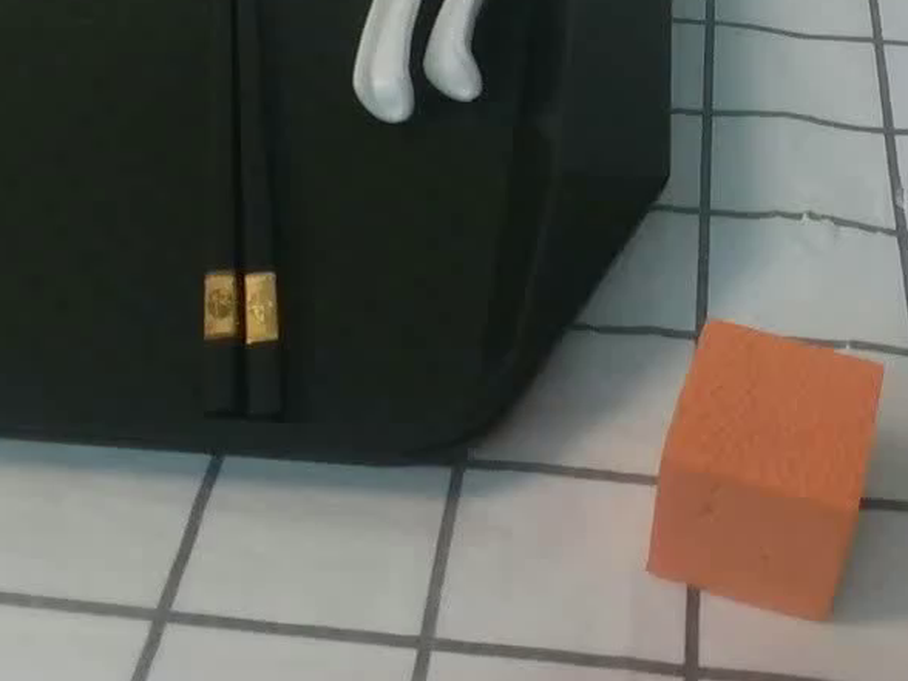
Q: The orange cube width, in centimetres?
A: 3.3 centimeters.
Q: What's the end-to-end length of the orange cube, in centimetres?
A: 4.6 centimeters.
